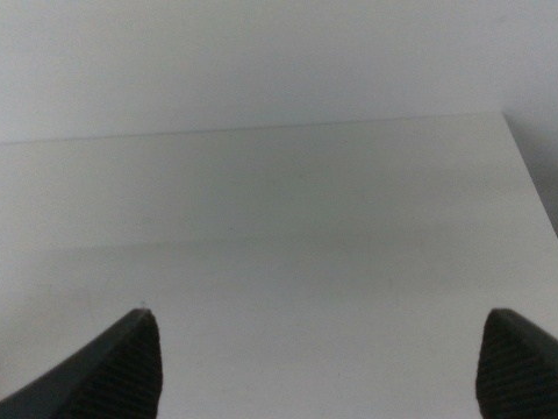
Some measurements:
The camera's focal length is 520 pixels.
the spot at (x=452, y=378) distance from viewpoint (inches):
15.1
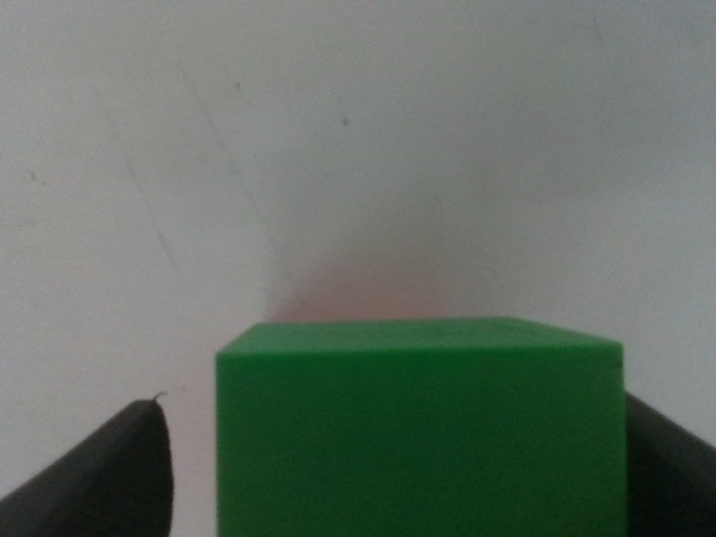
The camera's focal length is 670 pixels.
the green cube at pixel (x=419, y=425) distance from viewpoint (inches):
3.5
